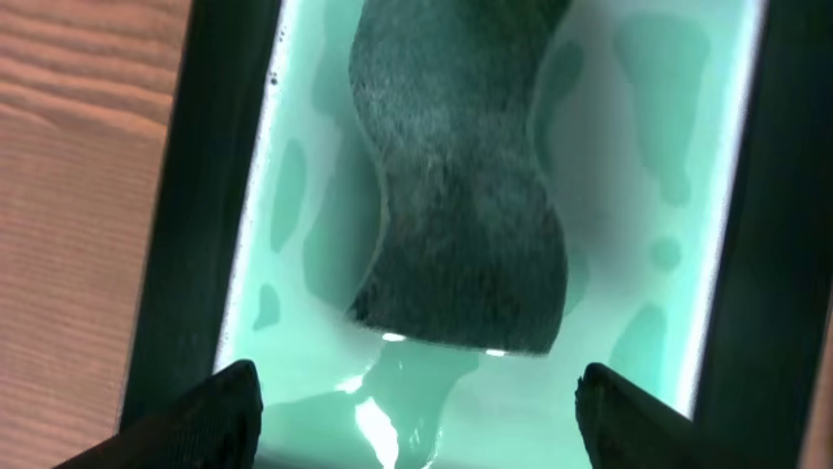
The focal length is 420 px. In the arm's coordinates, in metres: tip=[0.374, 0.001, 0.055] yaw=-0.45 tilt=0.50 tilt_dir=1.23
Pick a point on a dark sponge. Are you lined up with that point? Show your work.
Dark sponge: at (464, 287)
Where the gripper would land: (423, 352)
Gap right in the image: about 0.011 m
Gap up in the image: about 0.020 m
Image right, in the arm's axes = (cos(yaw), sin(yaw)) = (cos(-0.45), sin(-0.45)) = (0.900, -0.435)
Image up, in the arm's axes = (-sin(yaw), cos(yaw)) = (0.435, 0.900)
Move = gap right * image right + gap up * image up = 0.011 * (0.900, -0.435) + 0.020 * (0.435, 0.900) = (0.019, 0.013) m
Goal = tip + move = (0.374, 0.001) + (0.019, 0.013) = (0.393, 0.014) m
Length of the move = sqrt(0.019^2 + 0.013^2) = 0.023 m
Lined up (within 0.02 m)? 0.023 >= 0.02, so no
